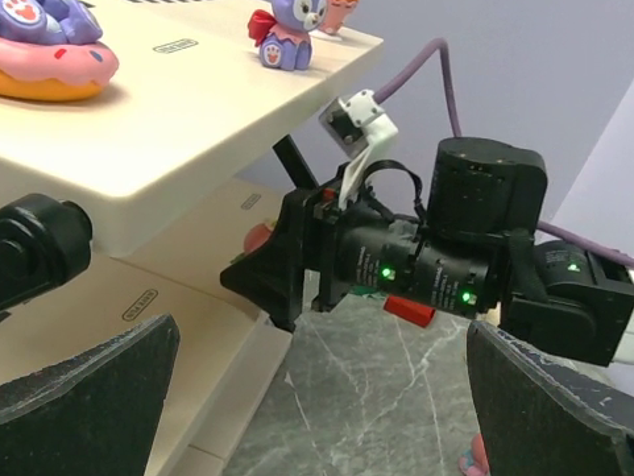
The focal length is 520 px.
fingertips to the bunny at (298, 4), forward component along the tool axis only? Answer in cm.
The bunny at (298, 4): 22.9 centimetres.
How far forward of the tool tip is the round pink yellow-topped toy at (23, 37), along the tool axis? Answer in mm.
93 millimetres or so.
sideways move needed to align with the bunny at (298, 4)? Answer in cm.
Estimate: 2.1 centimetres to the left.
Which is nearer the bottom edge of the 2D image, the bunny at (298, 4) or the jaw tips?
The jaw tips are nearer the bottom of the 2D image than the bunny at (298, 4).
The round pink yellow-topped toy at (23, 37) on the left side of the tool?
Yes
